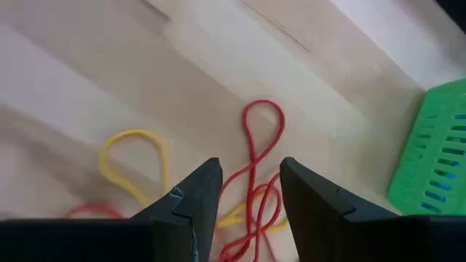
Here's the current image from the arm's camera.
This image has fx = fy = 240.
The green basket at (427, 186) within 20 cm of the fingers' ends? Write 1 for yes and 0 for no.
1

